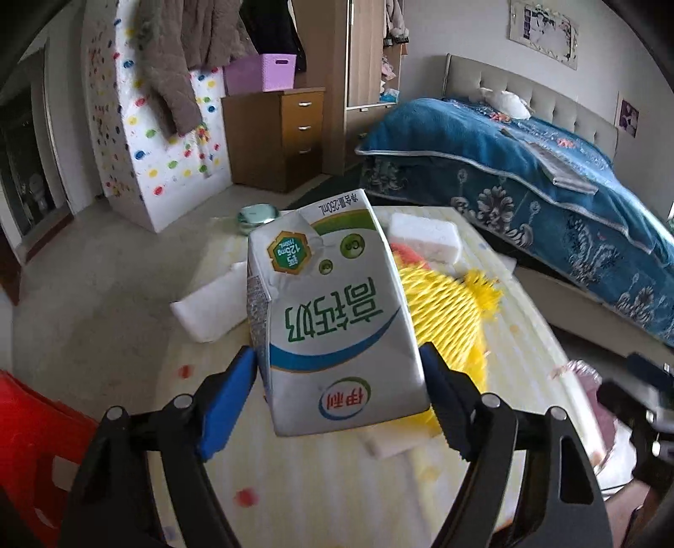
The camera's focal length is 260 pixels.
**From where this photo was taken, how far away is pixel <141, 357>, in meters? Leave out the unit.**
0.653

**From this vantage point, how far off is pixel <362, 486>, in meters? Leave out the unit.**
0.146

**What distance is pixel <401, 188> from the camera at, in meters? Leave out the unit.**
0.581

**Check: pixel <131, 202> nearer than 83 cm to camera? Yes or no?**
no

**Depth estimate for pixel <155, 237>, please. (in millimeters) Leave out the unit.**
1118

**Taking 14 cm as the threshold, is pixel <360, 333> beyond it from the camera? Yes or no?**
no

